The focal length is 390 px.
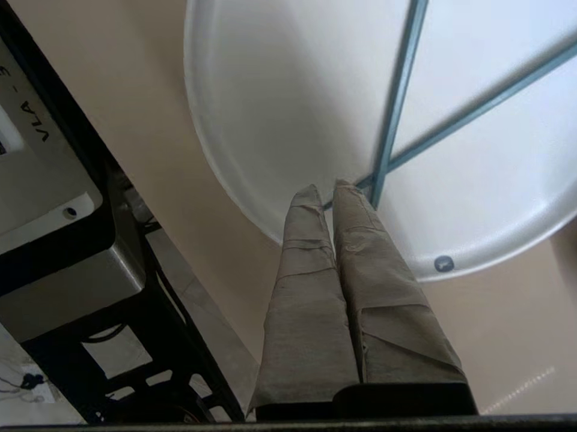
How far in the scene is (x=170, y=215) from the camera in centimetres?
26.5

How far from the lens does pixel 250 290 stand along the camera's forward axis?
0.280 meters

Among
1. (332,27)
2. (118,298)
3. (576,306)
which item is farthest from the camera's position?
(118,298)

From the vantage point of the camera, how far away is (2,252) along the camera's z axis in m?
0.346

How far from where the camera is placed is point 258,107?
229mm

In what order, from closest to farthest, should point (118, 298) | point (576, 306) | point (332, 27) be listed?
1. point (332, 27)
2. point (576, 306)
3. point (118, 298)

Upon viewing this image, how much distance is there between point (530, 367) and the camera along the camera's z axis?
0.299m

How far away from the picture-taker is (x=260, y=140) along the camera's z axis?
23.6cm

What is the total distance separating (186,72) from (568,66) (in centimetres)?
20.8

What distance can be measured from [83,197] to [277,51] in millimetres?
216

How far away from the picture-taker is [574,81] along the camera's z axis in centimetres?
20.6

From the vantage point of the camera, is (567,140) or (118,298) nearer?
(567,140)

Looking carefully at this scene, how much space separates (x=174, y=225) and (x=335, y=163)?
118mm

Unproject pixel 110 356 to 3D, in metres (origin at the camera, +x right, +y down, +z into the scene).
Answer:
(-0.176, 0.140, 0.388)

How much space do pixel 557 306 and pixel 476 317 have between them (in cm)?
5.8

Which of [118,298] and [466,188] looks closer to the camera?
[466,188]

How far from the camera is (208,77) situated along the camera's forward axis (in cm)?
22.4

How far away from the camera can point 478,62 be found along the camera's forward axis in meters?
0.208

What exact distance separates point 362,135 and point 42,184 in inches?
9.02

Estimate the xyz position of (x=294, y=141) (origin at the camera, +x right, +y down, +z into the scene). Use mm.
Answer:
(4, -45, 235)

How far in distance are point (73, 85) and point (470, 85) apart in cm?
23.5

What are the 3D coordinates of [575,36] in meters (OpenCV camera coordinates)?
(0.151, -0.095, 0.197)
